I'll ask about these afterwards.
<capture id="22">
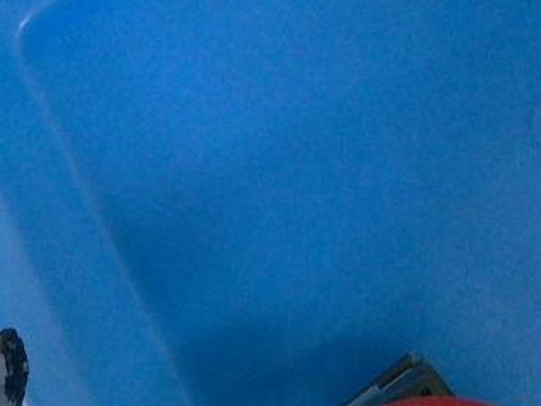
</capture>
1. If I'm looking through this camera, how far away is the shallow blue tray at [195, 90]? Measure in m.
0.166 m.
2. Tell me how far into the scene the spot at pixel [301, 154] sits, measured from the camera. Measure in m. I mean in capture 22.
0.157 m.
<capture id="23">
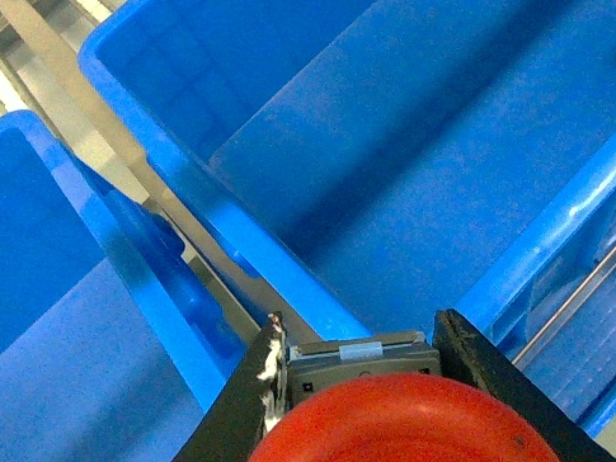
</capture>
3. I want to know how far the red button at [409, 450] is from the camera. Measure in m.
0.061 m.
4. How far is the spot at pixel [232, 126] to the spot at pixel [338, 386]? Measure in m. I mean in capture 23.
0.429 m.
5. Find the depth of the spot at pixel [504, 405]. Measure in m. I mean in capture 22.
0.139 m.
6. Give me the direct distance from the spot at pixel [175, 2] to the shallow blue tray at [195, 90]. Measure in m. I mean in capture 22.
0.026 m.
